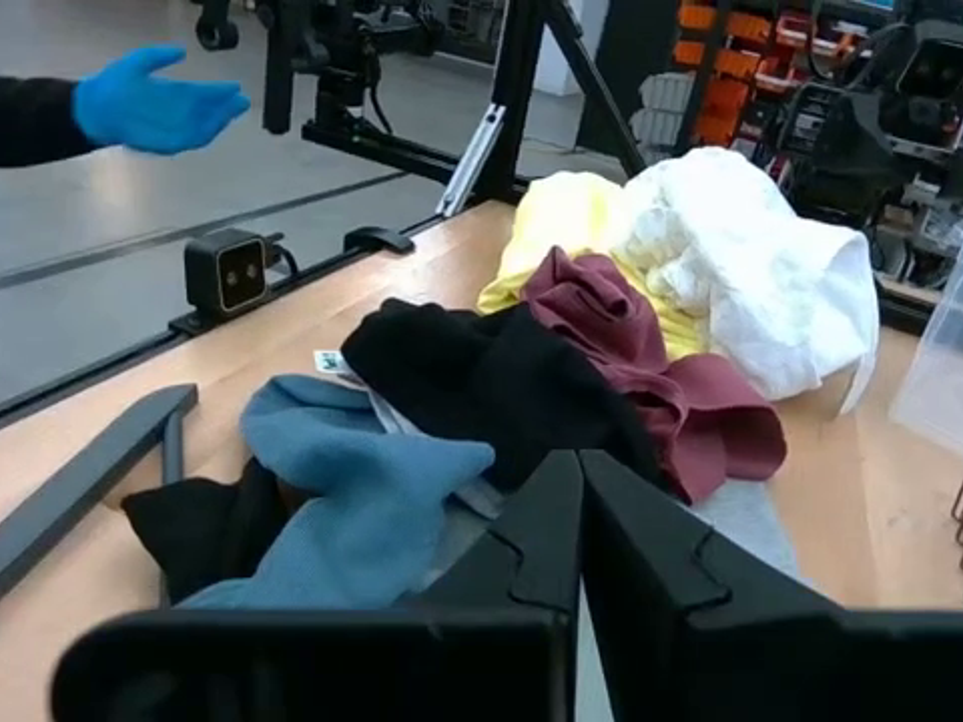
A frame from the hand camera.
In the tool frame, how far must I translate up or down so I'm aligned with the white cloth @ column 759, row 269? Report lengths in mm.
down by 43

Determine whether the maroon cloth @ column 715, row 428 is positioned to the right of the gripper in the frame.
Yes.

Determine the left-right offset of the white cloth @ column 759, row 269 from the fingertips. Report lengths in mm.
right by 167

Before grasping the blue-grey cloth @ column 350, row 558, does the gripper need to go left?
Yes.

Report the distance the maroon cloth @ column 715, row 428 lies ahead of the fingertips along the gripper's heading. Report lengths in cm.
24.3

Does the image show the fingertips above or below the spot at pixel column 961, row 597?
Above.

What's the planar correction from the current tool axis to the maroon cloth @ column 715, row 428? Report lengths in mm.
right by 108, down by 110

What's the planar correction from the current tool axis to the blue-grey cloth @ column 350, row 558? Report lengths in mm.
left by 69, down by 95

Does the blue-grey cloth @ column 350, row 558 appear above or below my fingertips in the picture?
Below.

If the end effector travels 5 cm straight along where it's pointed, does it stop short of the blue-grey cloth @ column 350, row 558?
Yes.

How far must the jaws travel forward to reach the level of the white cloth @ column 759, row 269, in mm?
362

